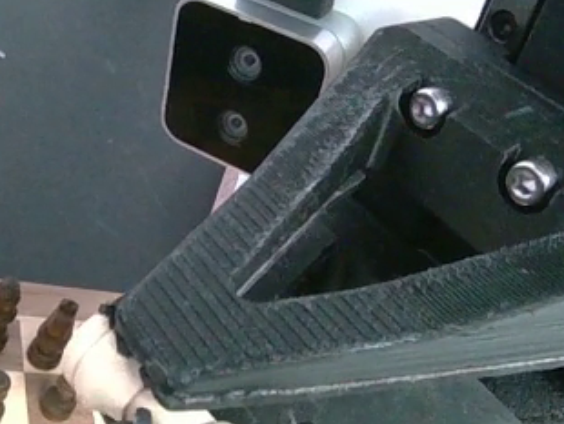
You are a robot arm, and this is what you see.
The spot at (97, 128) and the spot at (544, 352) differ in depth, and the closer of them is the spot at (544, 352).
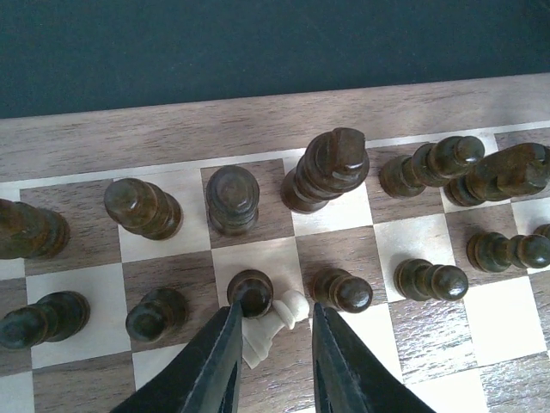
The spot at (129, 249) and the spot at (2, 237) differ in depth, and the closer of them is the spot at (2, 237).
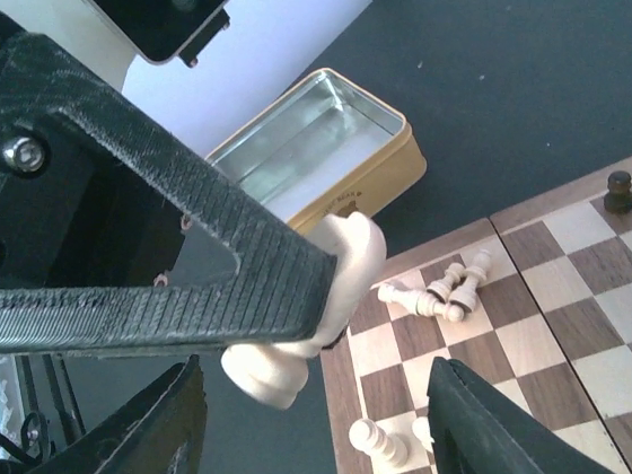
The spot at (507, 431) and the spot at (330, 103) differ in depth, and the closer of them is the spot at (507, 431).
